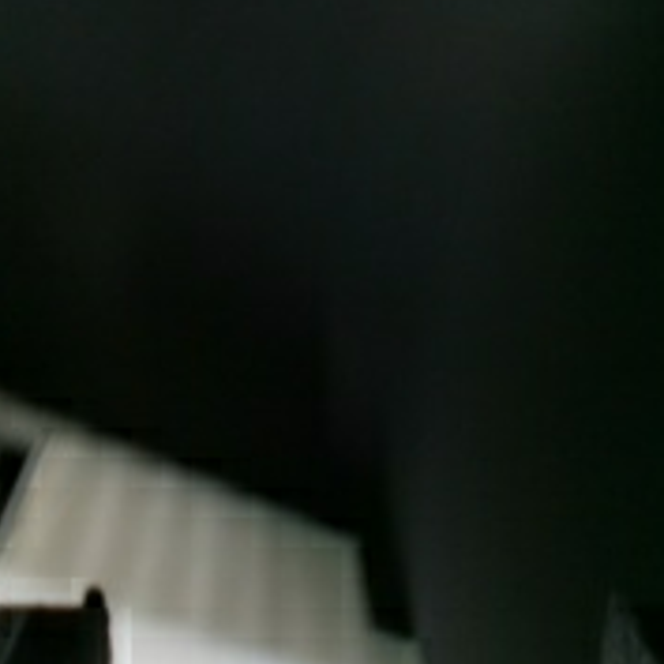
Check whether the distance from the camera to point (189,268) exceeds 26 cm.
No
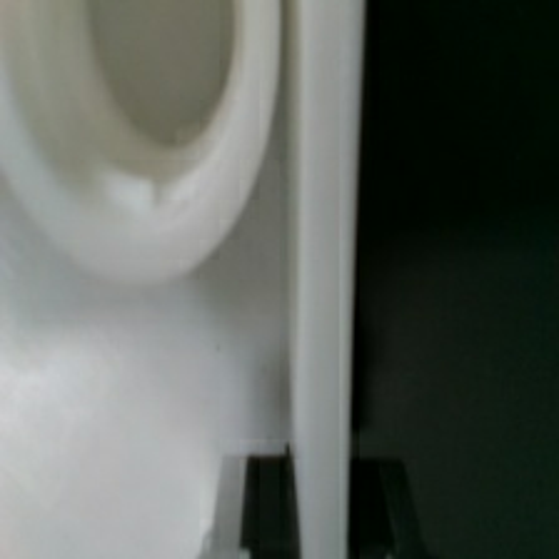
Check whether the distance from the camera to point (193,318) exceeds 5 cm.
Yes
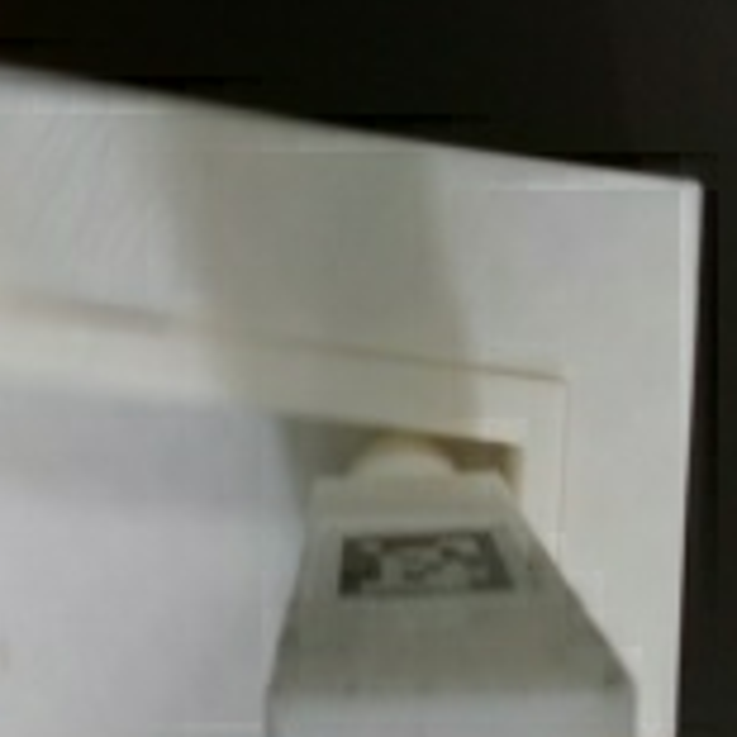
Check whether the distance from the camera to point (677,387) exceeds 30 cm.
No
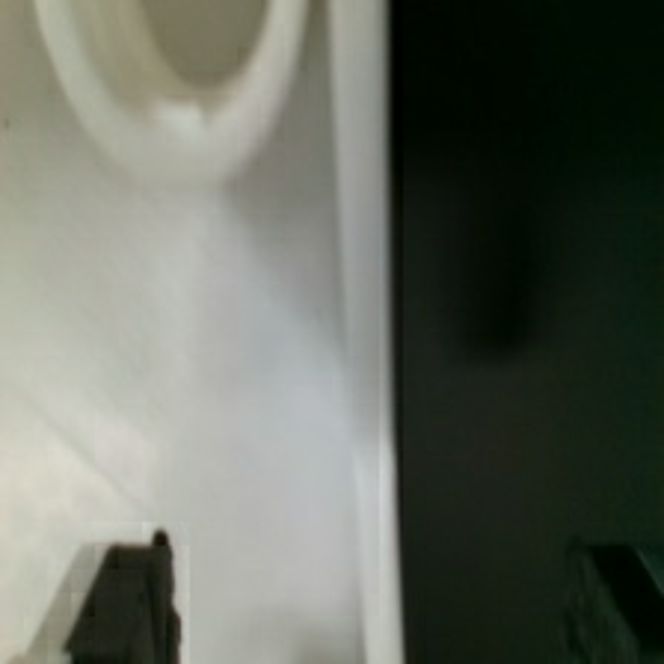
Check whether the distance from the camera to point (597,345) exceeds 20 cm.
No
